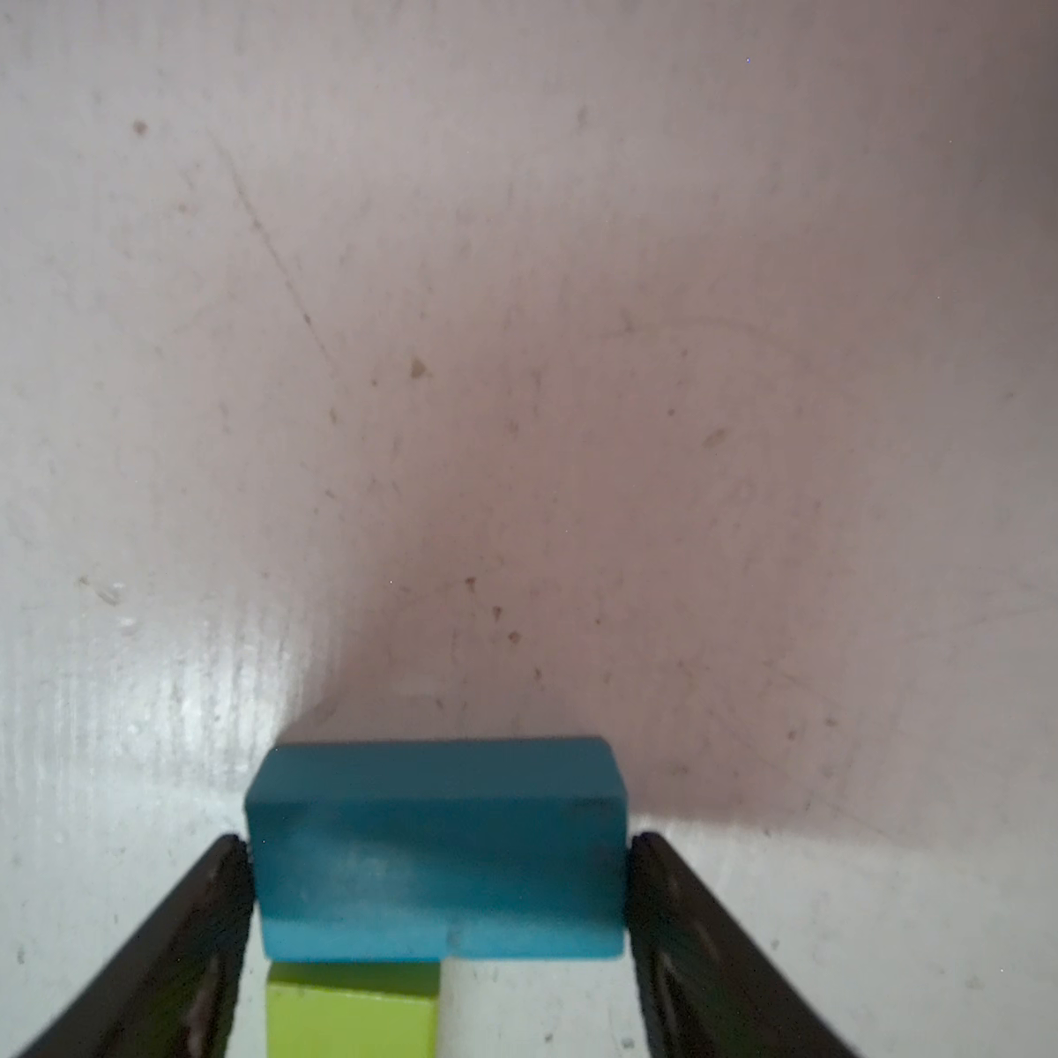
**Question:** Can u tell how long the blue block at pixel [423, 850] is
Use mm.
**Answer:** 58 mm.

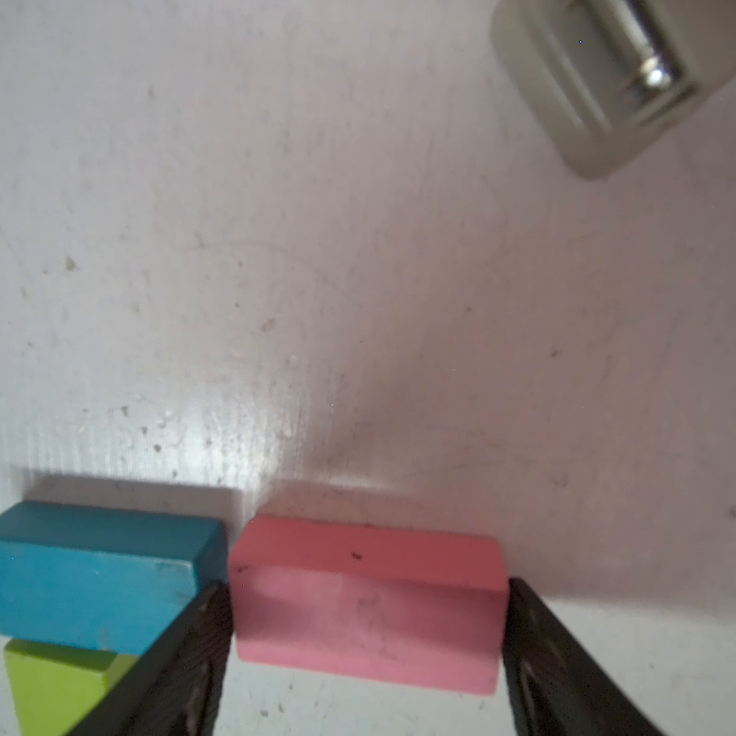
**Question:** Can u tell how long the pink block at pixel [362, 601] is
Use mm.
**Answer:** 59 mm.

